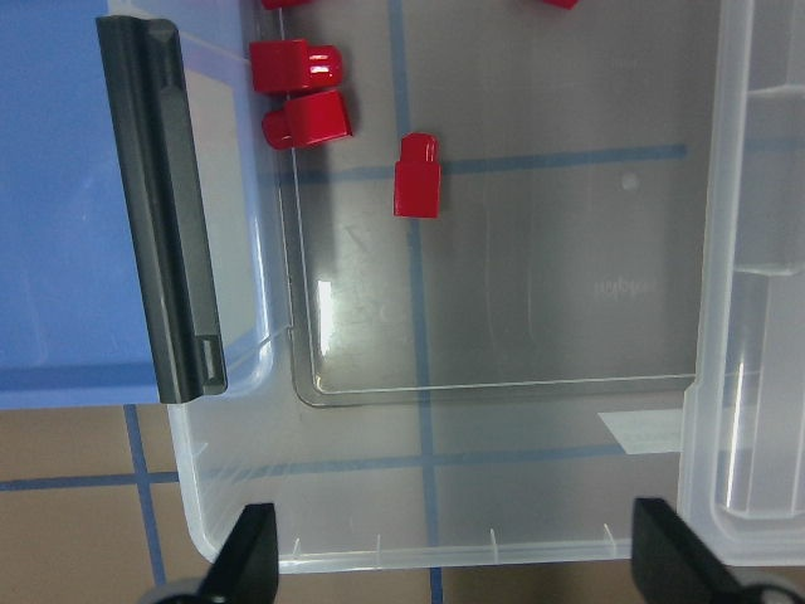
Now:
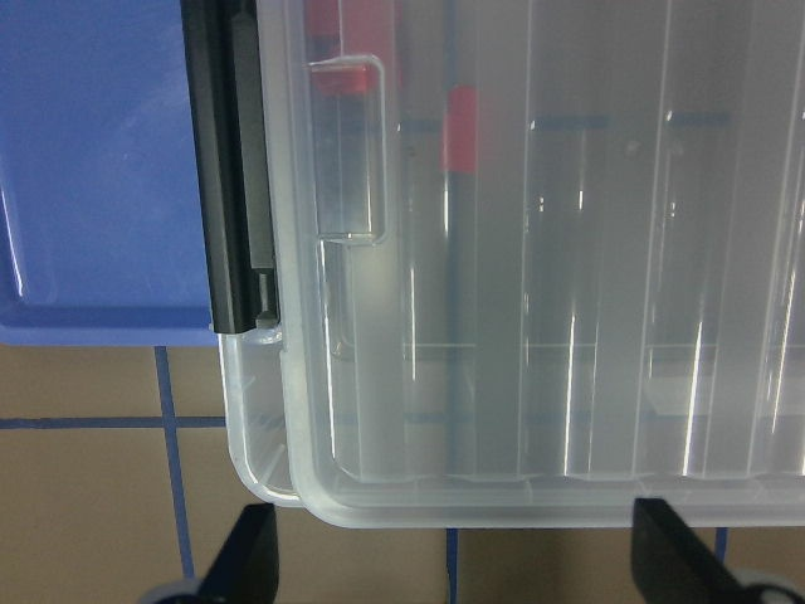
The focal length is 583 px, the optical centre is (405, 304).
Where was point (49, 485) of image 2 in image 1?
[25, 548]
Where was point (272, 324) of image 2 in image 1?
[220, 389]
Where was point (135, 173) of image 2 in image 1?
[95, 232]
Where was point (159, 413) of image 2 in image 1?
[131, 470]
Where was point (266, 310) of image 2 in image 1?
[212, 376]
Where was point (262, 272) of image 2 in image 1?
[206, 339]
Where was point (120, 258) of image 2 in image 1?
[84, 317]
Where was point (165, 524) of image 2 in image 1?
[144, 582]
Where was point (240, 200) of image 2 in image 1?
[179, 269]
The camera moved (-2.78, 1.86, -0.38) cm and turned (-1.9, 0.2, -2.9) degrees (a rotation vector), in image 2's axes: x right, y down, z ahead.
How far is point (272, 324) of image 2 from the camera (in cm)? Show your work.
Same point in image 1: (220, 389)
Lens distortion: small
With the camera's turn undone = (220, 389) rotated by (1.9, -0.2, 2.9) degrees = (215, 360)
Parallax in x = 215 - 272 = -57 px
Pixels from centre = 215 - 405 = -190 px
Depth = (focal length × move right - pixels from centre × move ahead) / parallax = (583 × (-2.78) - (-190) × (-0.38)) / (-57) = (-1620.74 - 72.2) / (-57) = -1692.94 / (-57) = 29.7 cm
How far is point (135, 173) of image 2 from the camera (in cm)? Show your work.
Same point in image 1: (95, 232)
Lens distortion: small
With the camera's turn undone = (95, 232) rotated by (1.9, -0.2, 2.9) degrees = (95, 196)
Parallax in x = 95 - 135 = -40 px
Pixels from centre = 95 - 405 = -310 px
Depth = (focal length × move right - pixels from centre × move ahead) / parallax = (583 × (-2.78) - (-310) × (-0.38)) / (-40) = (-1620.74 - 117.8) / (-40) = -1738.54 / (-40) = 43.5 cm
